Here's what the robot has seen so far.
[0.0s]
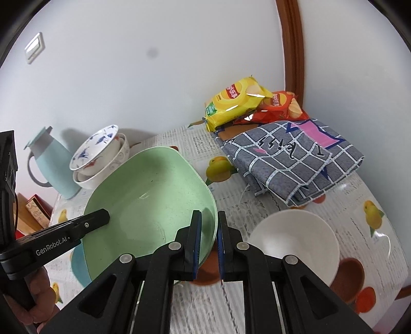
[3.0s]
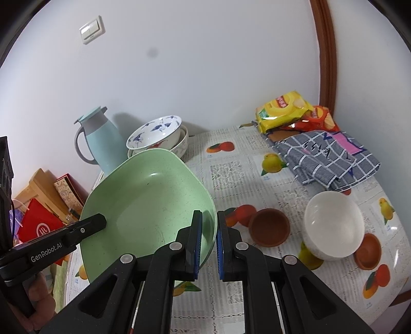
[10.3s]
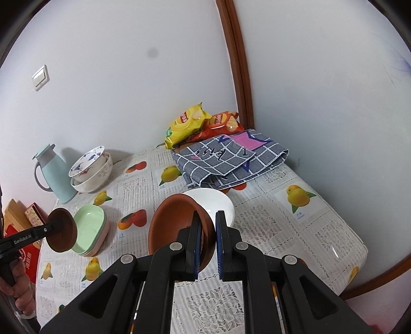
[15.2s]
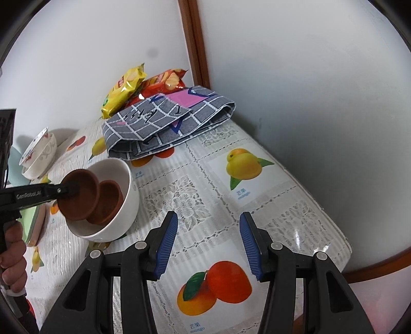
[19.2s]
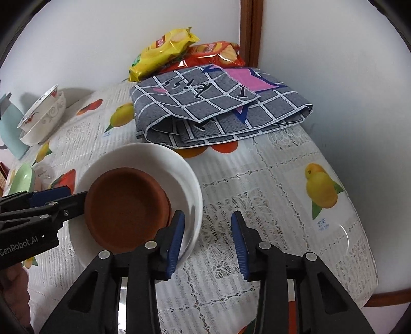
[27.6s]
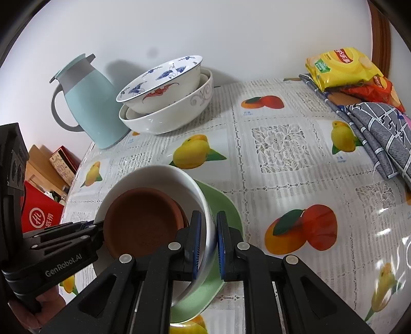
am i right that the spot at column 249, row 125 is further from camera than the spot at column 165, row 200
Yes.

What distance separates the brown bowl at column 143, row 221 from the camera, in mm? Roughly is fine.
I'd say 128 mm.

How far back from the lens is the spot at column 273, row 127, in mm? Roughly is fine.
I'd estimate 222 mm.

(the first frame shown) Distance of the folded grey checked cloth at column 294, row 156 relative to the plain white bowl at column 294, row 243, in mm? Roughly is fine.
roughly 165 mm

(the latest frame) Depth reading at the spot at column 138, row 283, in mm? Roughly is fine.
It's roughly 61 mm from the lens.

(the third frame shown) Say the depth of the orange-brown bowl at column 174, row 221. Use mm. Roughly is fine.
128 mm from the camera.

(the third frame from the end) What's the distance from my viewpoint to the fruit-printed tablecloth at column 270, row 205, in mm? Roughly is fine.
Its depth is about 184 mm.

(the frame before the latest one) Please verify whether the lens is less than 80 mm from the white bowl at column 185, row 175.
No.

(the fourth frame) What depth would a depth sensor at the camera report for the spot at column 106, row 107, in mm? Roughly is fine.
The spot at column 106, row 107 sits about 364 mm away.

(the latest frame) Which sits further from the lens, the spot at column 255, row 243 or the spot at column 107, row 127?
The spot at column 107, row 127 is the more distant one.

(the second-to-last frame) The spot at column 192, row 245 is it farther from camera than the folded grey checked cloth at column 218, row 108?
No.

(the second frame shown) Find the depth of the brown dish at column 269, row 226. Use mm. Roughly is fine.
It's about 245 mm away.

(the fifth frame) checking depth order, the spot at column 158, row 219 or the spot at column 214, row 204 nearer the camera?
The spot at column 158, row 219, it seems.

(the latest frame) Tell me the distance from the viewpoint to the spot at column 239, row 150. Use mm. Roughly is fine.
213 mm.

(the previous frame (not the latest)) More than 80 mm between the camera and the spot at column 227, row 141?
Yes.

